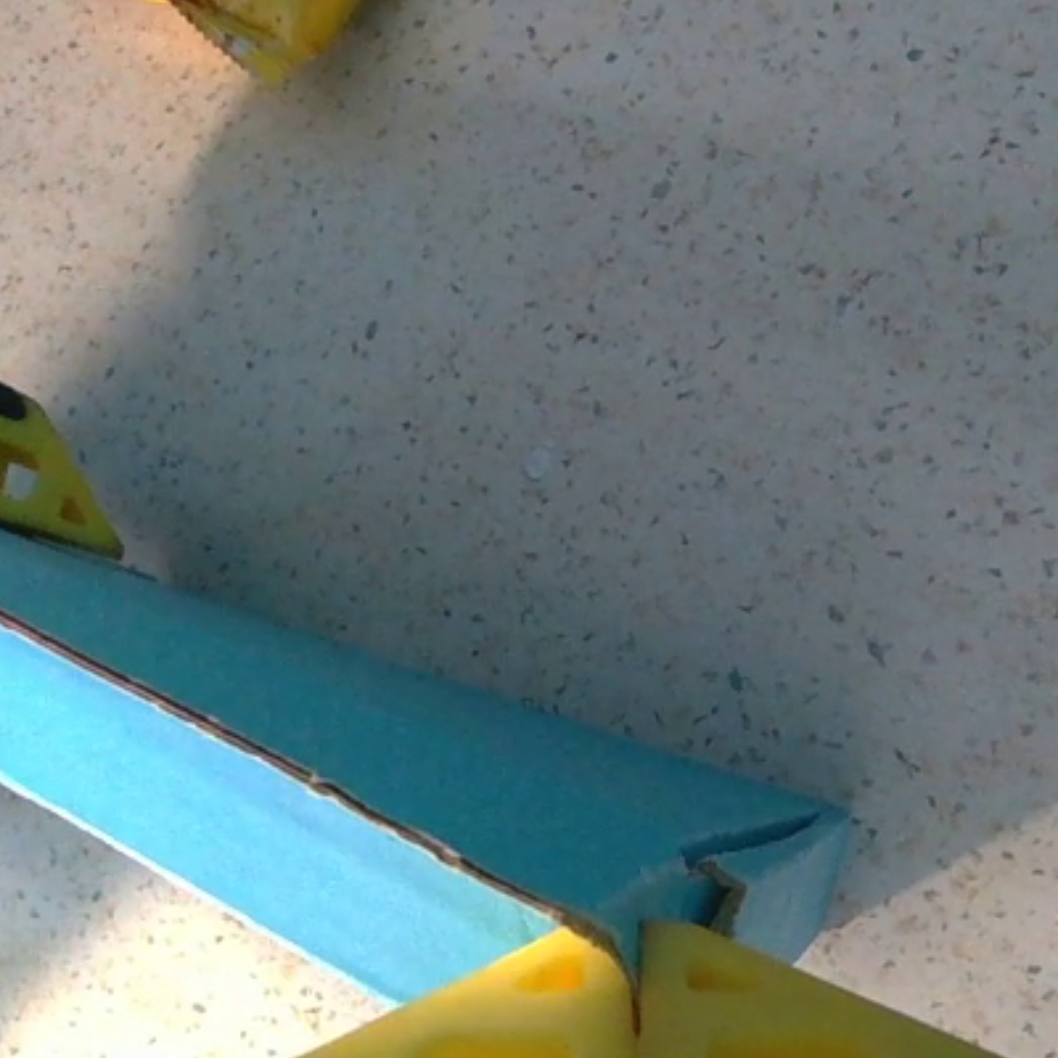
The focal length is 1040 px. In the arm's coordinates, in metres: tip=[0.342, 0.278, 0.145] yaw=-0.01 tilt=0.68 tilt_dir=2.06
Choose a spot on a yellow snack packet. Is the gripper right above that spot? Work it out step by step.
Yellow snack packet: at (271, 6)
Where the gripper would land: (871, 834)
Offset right in the picture: about -0.133 m
Offset up in the picture: about 0.203 m
Picture right, in the arm's axes = (cos(yaw), sin(yaw)) = (cos(-0.01), sin(-0.01)) = (1.000, -0.010)
Picture up, in the arm's axes = (-sin(yaw), cos(yaw)) = (0.010, 1.000)
Move = offset right * picture right + offset up * picture up = -0.133 * (1.000, -0.010) + 0.203 * (0.010, 1.000) = (-0.131, 0.204) m
Target = tip + move = (0.342, 0.278) + (-0.131, 0.204) = (0.211, 0.482) m
Length of the move = sqrt((-0.131)^2 + 0.204^2) = 0.242 m
Lined up (within 0.02 m)? 0.242 >= 0.02, so no
